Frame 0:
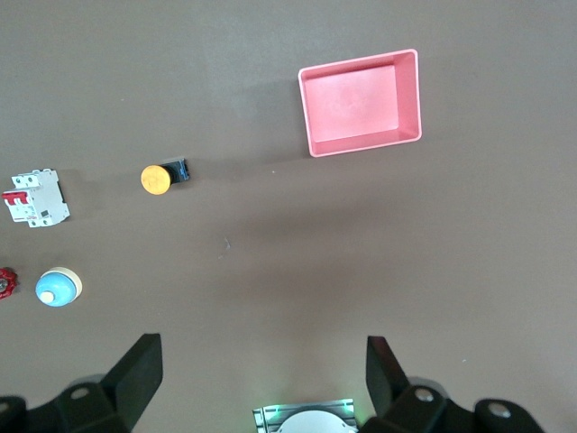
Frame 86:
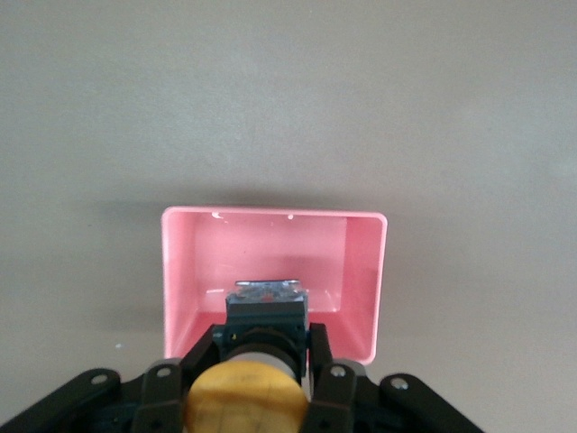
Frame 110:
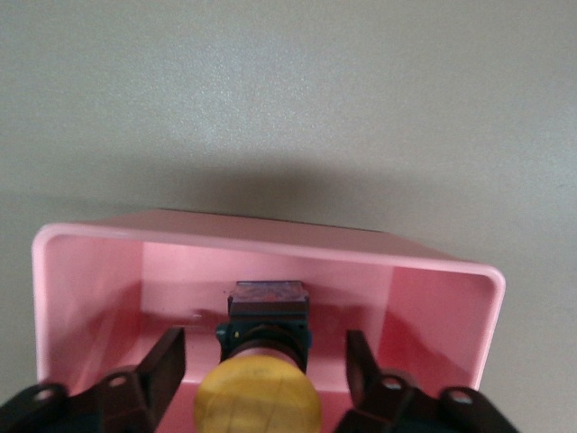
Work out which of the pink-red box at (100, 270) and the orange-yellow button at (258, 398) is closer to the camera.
Should be the orange-yellow button.
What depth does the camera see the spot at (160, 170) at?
It's about 16.5 cm away.
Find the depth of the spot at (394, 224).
The depth is 18.0 cm.
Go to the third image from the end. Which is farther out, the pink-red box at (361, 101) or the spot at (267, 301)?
The spot at (267, 301) is the farther one.
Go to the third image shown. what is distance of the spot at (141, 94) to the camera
The spot at (141, 94) sits about 15.8 cm away.
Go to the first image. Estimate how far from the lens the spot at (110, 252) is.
Roughly 57.4 cm.
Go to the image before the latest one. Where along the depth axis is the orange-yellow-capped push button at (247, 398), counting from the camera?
It's 9.8 cm away.
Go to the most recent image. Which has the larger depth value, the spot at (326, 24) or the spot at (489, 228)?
The spot at (489, 228) is the more distant one.
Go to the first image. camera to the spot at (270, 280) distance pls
Its depth is about 59.2 cm.
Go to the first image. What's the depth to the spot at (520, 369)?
About 65.8 cm from the camera.
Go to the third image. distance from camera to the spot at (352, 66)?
Roughly 16.3 cm.
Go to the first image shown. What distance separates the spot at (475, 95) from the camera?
Close to 49.3 cm.
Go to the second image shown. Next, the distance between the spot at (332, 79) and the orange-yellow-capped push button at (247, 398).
Just about 24.9 cm.
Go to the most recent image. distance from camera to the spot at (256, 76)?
That's 16.0 cm.
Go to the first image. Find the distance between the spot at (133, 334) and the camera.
Somewhere near 62.8 cm.
